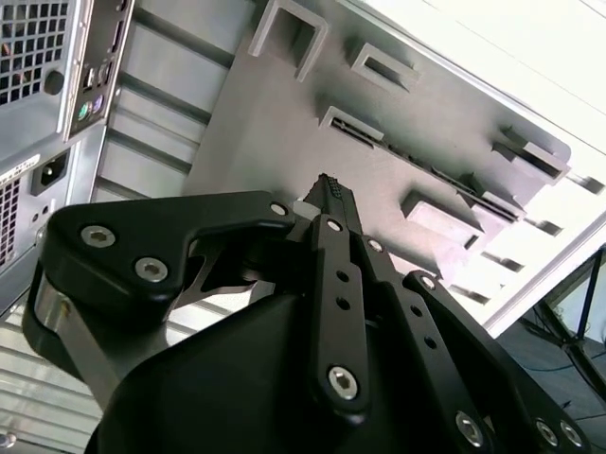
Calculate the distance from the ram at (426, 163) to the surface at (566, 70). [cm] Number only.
9.4
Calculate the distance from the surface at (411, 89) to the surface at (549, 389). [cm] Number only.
199.4
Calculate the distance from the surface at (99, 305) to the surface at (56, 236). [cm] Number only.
1.6
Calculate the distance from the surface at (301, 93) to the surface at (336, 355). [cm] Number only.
18.7
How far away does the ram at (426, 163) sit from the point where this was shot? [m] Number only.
0.241
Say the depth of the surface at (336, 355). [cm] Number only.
7.0
